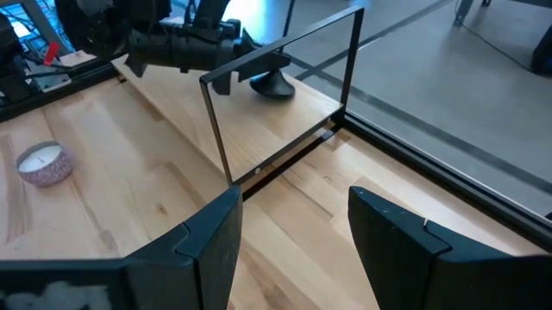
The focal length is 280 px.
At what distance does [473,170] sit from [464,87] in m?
0.711

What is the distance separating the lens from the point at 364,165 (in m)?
0.377

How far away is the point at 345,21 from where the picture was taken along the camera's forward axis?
30.0 centimetres

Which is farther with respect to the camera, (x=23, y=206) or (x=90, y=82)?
(x=90, y=82)

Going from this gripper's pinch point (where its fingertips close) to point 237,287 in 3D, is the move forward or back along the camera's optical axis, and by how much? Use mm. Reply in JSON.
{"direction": "forward", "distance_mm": 169}

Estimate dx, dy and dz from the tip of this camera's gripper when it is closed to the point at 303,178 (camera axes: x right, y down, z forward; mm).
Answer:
(27, 12, 258)

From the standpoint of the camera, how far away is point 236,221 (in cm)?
9.2

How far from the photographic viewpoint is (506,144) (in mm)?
1422

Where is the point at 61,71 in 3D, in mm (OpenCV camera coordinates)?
(-410, -161, 531)

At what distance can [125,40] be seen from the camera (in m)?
0.355

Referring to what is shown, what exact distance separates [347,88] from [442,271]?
0.354 meters

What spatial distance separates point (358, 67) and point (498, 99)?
2.851 ft

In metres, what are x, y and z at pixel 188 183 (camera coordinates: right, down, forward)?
(-0.114, 0.038, 0.371)

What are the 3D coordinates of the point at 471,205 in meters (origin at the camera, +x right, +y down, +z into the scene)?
(0.232, 0.059, 0.325)

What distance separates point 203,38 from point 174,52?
0.042 metres

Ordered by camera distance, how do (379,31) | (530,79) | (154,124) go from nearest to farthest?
(154,124) → (530,79) → (379,31)

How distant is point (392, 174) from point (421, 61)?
1999mm

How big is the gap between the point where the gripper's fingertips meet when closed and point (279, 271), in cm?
20.5

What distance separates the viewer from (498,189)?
1.250 metres

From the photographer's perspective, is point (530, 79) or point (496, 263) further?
point (530, 79)

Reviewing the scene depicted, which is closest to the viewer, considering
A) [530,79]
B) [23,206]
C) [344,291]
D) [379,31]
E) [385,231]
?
[385,231]

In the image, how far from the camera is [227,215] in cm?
8.0

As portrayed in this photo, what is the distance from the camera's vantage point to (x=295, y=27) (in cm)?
248.6

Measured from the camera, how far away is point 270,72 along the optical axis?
407 millimetres

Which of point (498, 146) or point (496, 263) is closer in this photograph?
point (496, 263)

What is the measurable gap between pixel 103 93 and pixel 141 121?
139mm

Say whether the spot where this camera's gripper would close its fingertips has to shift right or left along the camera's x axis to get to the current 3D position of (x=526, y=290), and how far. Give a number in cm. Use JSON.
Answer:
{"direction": "right", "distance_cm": 2.5}
